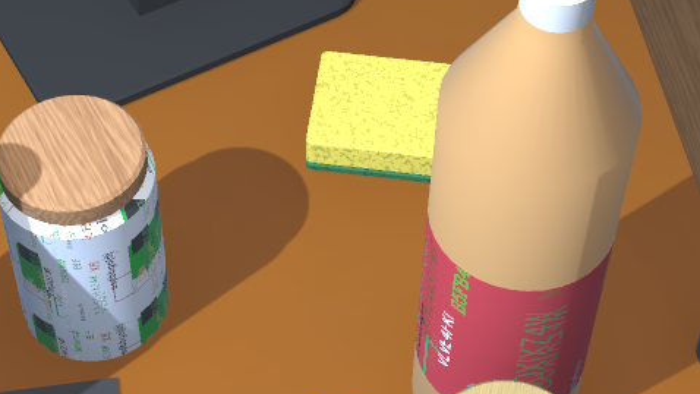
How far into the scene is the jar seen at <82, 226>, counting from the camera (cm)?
83.8cm
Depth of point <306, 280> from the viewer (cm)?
96.9cm
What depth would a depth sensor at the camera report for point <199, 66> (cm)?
105.3cm
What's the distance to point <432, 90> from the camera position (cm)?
102.1cm
